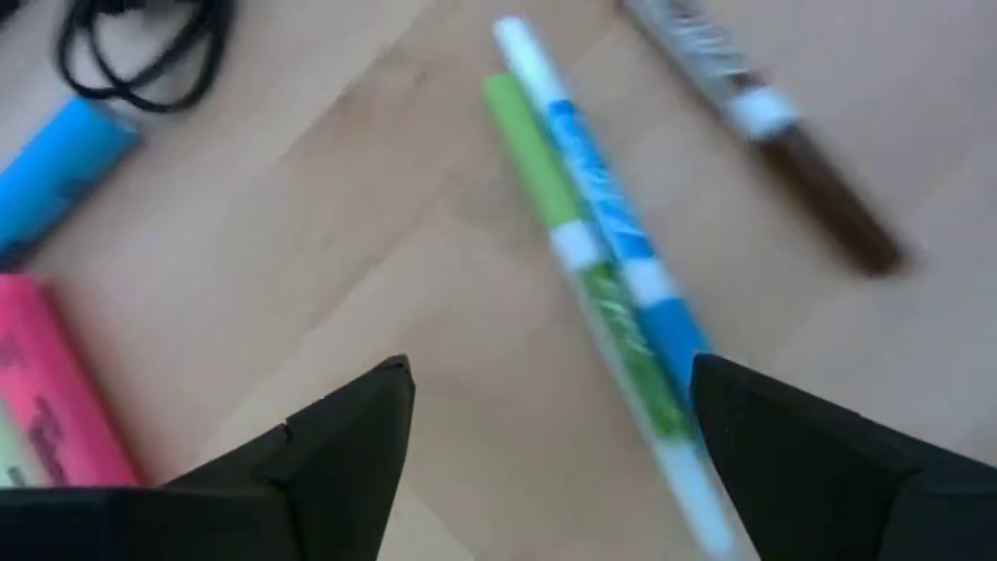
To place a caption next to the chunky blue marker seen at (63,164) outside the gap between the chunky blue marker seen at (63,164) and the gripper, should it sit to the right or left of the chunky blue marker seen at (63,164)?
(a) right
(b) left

(b)

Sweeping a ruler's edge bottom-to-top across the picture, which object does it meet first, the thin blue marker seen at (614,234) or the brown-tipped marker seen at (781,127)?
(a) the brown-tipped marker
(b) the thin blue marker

(b)

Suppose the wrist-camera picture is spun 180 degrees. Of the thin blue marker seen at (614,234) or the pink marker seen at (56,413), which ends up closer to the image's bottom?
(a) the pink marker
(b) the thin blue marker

(b)

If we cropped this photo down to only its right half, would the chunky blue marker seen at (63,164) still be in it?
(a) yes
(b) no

(b)

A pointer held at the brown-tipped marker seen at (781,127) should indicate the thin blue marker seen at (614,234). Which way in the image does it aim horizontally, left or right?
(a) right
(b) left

(b)

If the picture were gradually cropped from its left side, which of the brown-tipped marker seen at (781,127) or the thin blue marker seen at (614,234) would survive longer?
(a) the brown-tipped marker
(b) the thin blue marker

(a)

